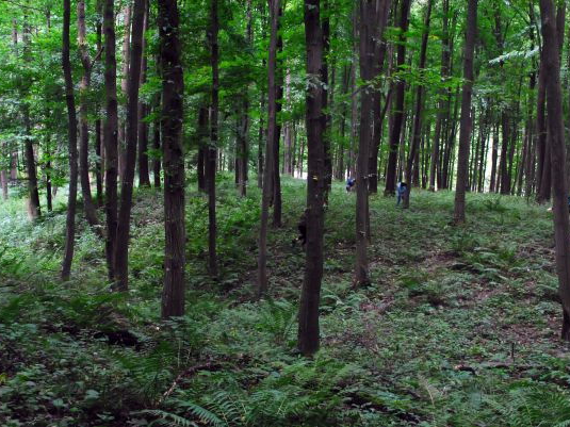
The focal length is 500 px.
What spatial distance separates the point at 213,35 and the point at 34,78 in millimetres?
10623

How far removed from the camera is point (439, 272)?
45.2ft

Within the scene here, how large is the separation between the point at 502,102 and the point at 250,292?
18586mm

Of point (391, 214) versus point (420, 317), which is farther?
point (391, 214)

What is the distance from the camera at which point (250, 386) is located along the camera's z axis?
6018mm

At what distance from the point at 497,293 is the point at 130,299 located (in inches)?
348

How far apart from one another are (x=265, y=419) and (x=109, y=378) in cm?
182

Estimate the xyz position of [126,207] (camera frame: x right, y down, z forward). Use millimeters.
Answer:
(-3613, -145, 11379)

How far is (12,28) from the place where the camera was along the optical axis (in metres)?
23.6

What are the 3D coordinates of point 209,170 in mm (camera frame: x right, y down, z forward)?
(-2122, -1195, 14012)

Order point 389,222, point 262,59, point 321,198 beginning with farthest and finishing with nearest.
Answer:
point 389,222 > point 262,59 > point 321,198

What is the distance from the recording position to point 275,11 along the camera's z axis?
39.5 ft

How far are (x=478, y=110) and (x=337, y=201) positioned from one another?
1962 centimetres

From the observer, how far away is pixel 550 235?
1627 centimetres

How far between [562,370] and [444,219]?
37.7ft

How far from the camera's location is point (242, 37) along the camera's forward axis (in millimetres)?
14554

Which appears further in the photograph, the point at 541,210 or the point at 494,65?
the point at 494,65

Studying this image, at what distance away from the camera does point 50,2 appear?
61.6ft

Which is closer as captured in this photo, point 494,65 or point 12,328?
point 12,328

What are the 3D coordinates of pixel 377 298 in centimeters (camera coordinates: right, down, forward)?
(235, 216, 1264)

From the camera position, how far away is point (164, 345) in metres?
6.22

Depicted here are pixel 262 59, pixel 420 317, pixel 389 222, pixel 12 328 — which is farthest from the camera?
pixel 389 222

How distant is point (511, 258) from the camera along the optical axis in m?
14.4
